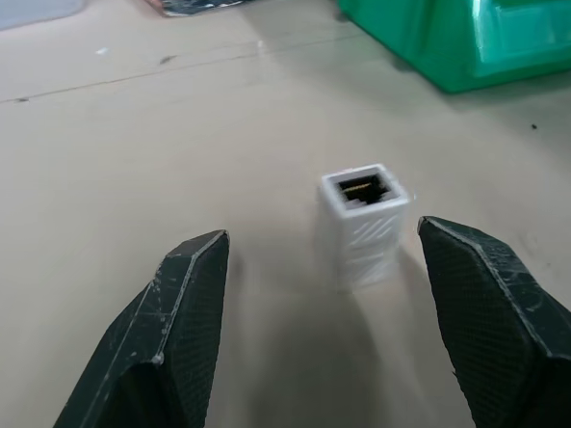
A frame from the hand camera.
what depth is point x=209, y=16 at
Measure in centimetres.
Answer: 28.7 cm
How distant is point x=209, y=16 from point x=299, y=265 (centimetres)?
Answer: 24.5 cm
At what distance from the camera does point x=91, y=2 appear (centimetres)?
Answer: 31.7 cm
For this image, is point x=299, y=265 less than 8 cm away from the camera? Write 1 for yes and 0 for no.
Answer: 0
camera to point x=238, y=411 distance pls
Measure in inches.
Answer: 3.3 in
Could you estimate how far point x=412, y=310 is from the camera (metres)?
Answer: 0.104 m
